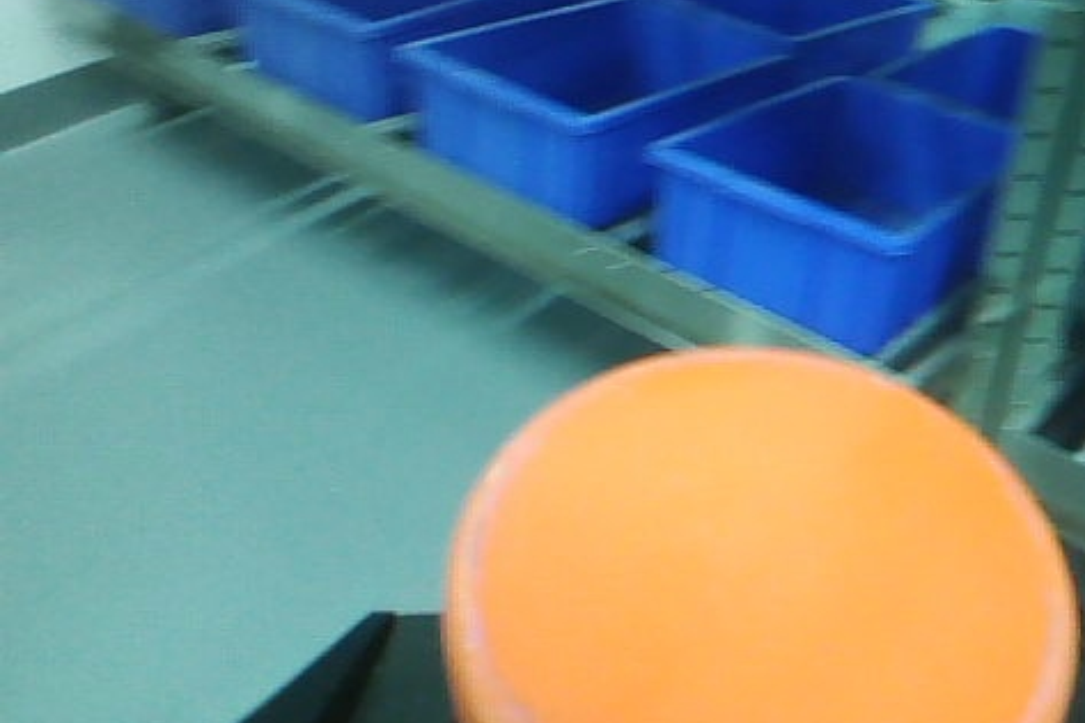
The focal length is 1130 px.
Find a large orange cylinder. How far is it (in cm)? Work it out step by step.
Location: (758, 593)
Opposite edges: (446, 652), (1076, 652)
Apparent span = 1076 - 446 = 630 px
Actual span ≈ 4.9 cm
Depth = focal length * actual span / apparent span = 1130 * 4.9 / 630 = 8.8 cm
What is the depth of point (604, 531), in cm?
9.3
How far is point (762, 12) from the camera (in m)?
2.143
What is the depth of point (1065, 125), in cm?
109.5
